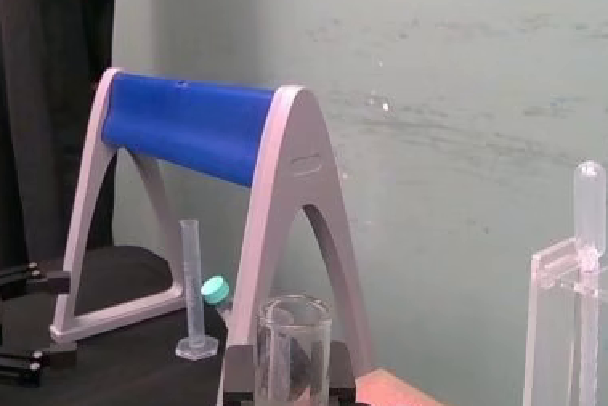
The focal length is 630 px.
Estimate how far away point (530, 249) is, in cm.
70.8
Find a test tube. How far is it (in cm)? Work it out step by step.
Pixel: (198, 347)
Edge pixels: (197, 225), (197, 360)
Size in the image = 360 - 225 = 135 px
Physical size ~ 13.1 cm
Distance from the camera = focal length * physical size / size in the image = 630 * 13.1 / 135 = 61.1 cm
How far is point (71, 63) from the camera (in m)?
1.00
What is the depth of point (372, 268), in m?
0.92
